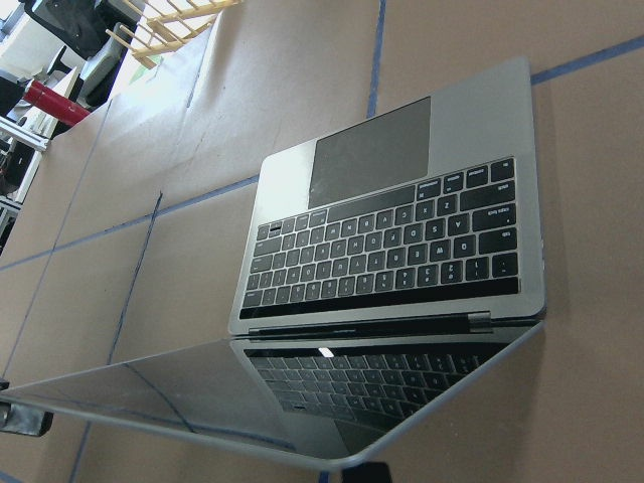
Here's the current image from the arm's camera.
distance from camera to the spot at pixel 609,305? 0.268 meters.
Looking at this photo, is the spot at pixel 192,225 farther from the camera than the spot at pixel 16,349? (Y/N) N.
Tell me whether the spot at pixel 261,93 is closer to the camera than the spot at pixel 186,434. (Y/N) N.
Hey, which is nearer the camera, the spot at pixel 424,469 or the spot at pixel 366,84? The spot at pixel 424,469.
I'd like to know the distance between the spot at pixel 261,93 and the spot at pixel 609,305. 0.506 meters.
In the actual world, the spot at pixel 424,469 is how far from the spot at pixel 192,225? 0.428 meters.
